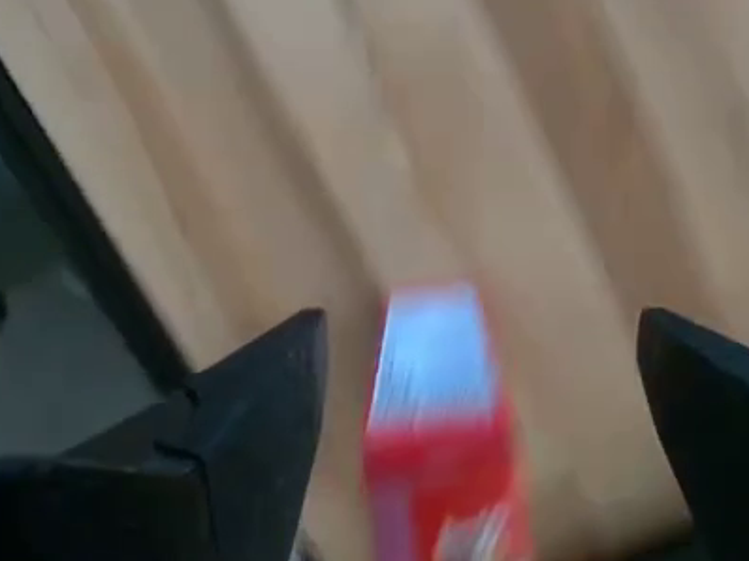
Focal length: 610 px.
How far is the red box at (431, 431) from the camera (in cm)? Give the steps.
Actual size ≈ 4.1 cm
Opposite edges: (364, 441), (511, 421)
Size in pixels = √((511 − 364)² + (441 − 421)²) = 148 px
Distance = focal length × actual size / size in pixels = 610 × 4.1 / 148 = 16.9 cm
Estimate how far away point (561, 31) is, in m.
0.248
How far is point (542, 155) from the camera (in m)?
0.259
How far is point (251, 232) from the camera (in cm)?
26.6
